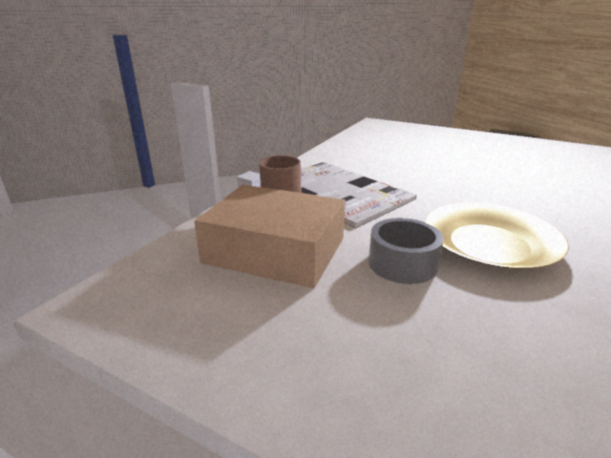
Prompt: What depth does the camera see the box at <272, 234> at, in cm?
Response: around 50.7 cm

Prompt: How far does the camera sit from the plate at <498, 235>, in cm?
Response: around 63.4 cm

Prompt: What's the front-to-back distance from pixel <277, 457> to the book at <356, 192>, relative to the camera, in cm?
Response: around 43.8 cm

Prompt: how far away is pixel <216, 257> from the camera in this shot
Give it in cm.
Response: around 55.5 cm

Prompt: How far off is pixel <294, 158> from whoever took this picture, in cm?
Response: around 66.7 cm

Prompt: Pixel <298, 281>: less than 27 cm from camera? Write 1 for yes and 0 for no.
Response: 0

